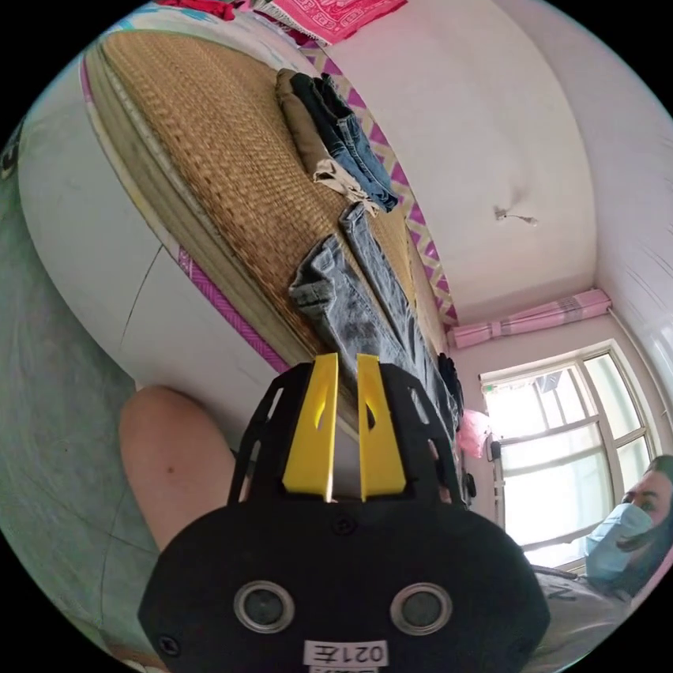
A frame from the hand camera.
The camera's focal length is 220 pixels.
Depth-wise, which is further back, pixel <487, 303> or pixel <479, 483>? pixel <487, 303>
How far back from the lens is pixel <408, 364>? 0.68 m
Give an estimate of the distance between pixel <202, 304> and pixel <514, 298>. 4.31 m
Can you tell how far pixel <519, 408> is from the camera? 2.43 m
